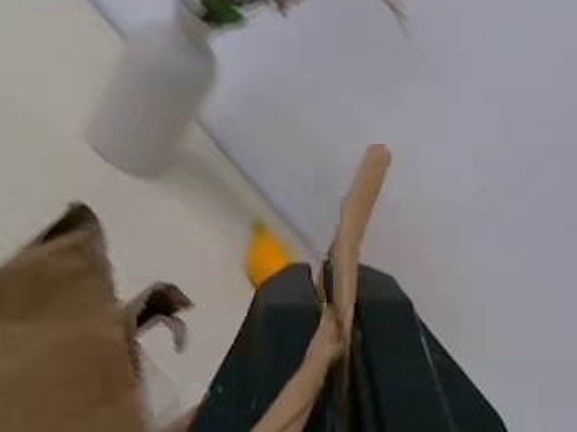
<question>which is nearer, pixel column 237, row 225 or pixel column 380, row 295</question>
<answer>Pixel column 380, row 295</answer>
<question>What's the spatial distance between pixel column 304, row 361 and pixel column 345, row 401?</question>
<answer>Approx. 0.2 inches</answer>
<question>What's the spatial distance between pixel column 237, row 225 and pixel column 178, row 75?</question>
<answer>Approx. 6.3 inches</answer>
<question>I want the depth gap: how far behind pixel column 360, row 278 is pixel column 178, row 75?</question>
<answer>Approx. 17.6 inches</answer>
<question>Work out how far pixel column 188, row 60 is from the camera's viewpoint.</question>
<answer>Approx. 20.8 inches</answer>
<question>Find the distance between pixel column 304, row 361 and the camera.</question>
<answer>Approx. 2.7 inches</answer>
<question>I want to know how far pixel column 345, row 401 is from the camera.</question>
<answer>Approx. 2.7 inches</answer>
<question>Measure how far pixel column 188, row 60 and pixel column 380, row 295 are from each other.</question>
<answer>Approx. 18.8 inches</answer>
